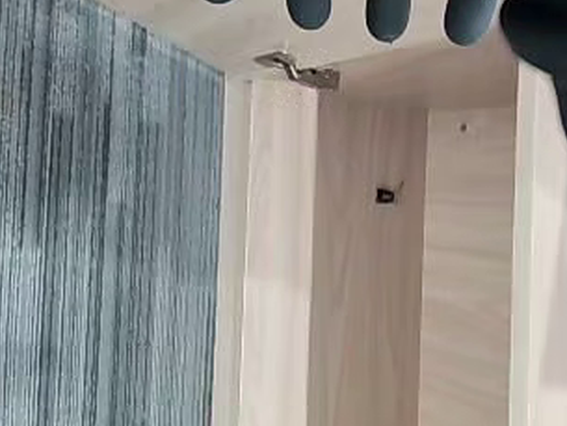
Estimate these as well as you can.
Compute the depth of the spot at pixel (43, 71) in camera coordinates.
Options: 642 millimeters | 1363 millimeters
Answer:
642 millimeters
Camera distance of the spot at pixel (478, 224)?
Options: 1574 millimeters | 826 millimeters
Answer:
826 millimeters
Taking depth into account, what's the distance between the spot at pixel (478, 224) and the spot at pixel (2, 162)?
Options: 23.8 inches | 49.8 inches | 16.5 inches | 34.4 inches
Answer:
23.8 inches
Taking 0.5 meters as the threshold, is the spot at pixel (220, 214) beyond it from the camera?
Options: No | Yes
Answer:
Yes
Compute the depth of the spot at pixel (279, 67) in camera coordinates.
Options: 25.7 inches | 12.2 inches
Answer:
25.7 inches
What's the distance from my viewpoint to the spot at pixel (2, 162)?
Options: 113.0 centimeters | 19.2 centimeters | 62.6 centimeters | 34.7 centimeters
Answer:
62.6 centimeters
